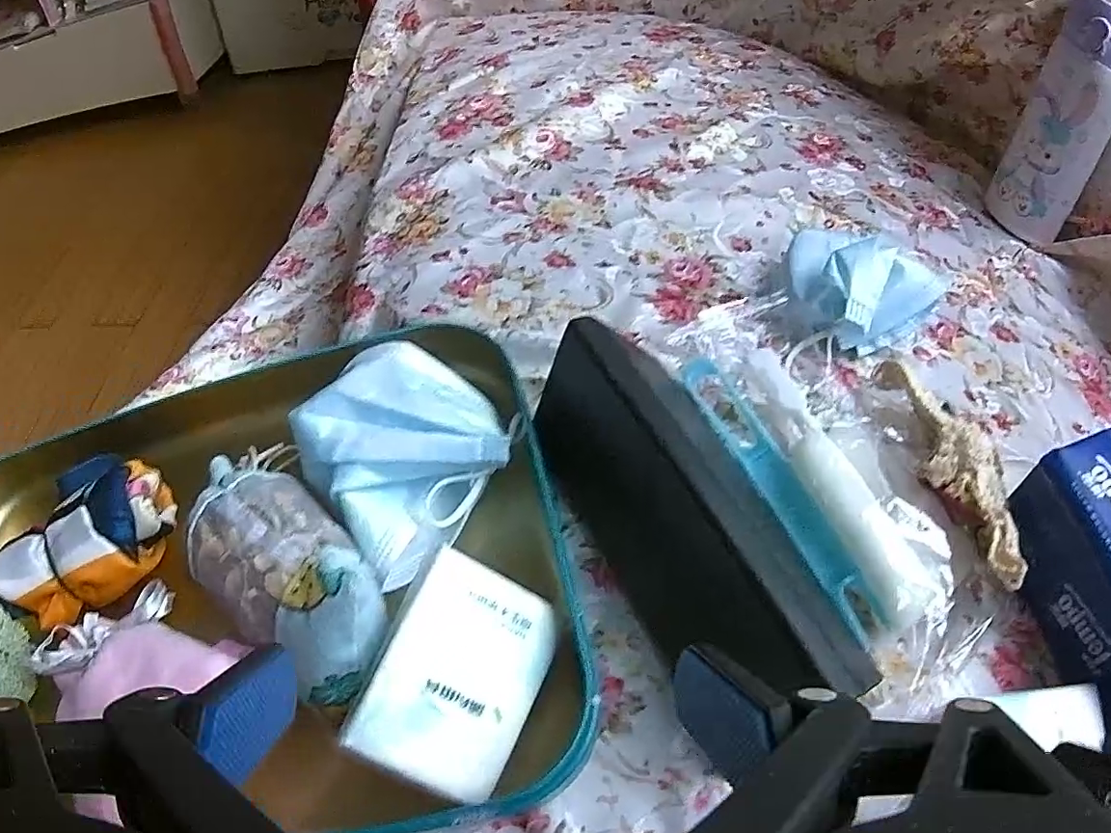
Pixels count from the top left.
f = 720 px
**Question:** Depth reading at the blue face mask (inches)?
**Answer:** 10.1

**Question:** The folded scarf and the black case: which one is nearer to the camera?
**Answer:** black case

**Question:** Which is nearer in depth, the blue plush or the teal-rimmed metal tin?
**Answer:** blue plush

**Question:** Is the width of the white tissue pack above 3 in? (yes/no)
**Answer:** No

